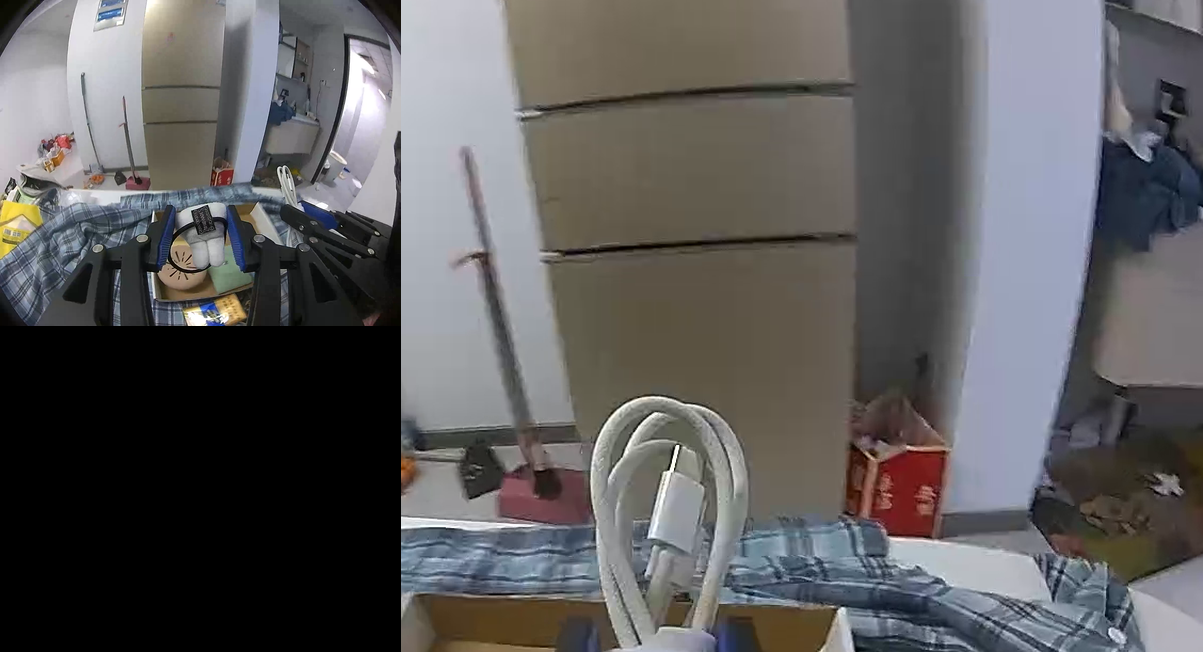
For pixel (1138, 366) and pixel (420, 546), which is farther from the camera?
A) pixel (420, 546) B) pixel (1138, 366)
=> B)
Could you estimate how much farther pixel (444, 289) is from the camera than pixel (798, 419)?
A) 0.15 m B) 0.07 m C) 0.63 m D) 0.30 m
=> D)
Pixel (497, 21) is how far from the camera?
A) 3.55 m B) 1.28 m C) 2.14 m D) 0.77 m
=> B)
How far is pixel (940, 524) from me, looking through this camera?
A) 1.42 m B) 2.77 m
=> A)
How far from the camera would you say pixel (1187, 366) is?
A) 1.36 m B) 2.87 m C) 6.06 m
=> A)
